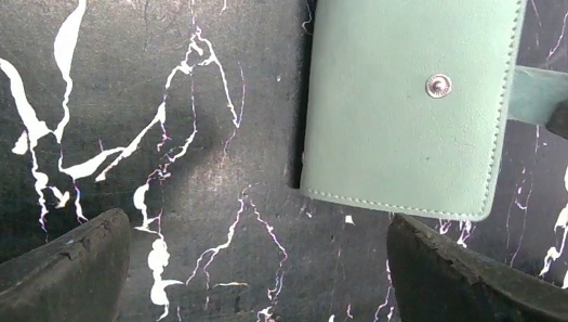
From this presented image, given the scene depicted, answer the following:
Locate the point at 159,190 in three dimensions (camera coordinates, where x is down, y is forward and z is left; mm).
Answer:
(11, 178, 48)

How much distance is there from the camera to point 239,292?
209 millimetres

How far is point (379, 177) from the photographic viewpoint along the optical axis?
0.641 ft

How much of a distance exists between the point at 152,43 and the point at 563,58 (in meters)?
0.268

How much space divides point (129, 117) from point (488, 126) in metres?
0.134

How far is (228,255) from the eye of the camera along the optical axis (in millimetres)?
202

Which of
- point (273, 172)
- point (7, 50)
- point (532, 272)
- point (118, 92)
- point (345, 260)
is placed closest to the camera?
point (7, 50)

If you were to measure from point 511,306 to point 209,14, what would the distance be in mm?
140

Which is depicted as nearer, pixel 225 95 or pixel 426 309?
pixel 426 309

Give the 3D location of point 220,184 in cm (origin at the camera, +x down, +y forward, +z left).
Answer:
(1.0, 19.2, 2.6)

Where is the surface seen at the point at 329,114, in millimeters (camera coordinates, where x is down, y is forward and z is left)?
(-19, 196, -19)

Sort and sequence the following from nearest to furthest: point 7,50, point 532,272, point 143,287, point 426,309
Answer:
point 426,309 < point 7,50 < point 143,287 < point 532,272

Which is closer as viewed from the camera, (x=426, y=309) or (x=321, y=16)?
(x=426, y=309)

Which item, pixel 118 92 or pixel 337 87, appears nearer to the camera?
pixel 118 92

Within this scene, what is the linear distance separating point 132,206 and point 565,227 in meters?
0.330

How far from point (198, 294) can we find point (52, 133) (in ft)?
0.294

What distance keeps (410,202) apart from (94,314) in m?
0.128

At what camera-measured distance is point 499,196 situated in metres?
0.303

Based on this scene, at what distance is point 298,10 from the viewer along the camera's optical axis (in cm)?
19.4

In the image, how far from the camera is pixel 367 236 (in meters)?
0.246

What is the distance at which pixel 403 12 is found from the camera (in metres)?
0.180

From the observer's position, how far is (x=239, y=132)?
192 mm

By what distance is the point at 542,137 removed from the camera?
31.5 cm
